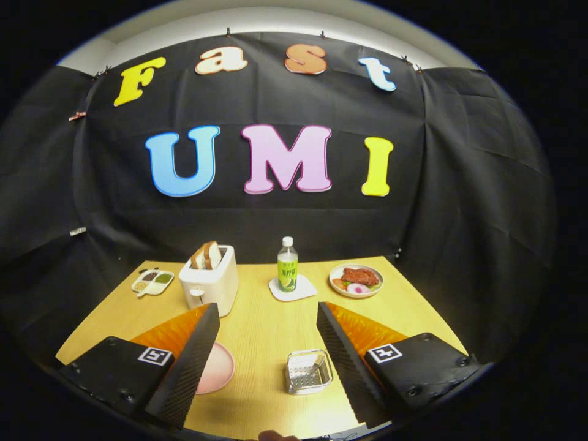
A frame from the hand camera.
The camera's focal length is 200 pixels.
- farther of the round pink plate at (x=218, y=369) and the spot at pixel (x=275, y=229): The spot at pixel (x=275, y=229).
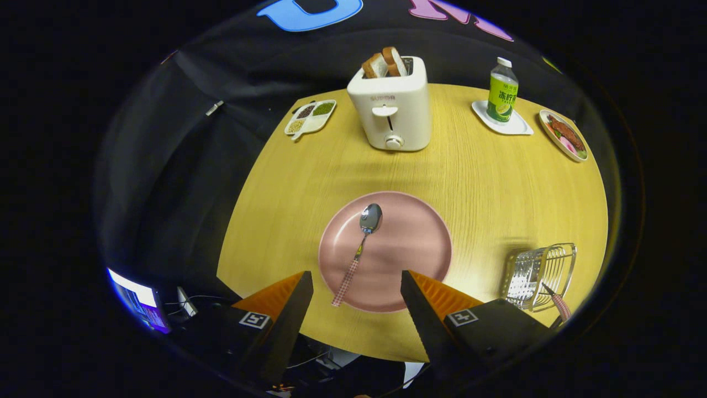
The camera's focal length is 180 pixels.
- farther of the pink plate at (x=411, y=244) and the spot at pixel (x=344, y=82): The spot at pixel (x=344, y=82).
